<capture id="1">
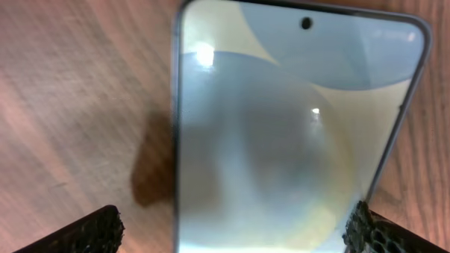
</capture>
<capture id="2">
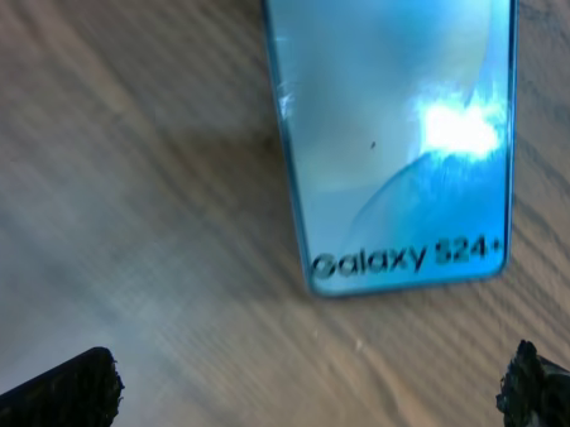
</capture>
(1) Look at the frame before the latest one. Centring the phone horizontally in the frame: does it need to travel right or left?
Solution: left
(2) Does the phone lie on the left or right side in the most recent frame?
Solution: right
